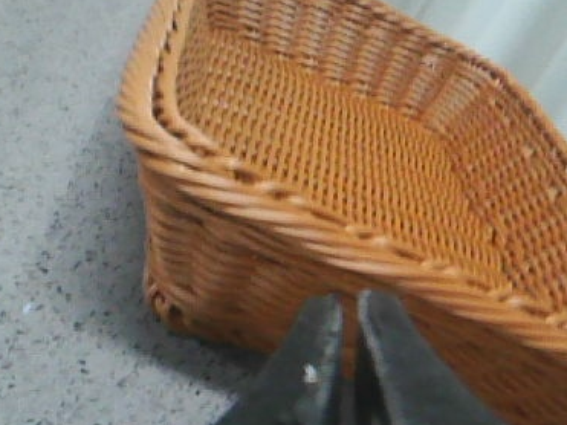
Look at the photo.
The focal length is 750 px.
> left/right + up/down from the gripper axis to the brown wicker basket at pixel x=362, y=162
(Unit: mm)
Right by 12 millimetres / down by 62 millimetres.
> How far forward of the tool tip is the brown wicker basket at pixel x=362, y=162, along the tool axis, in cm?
Roughly 27.3 centimetres.
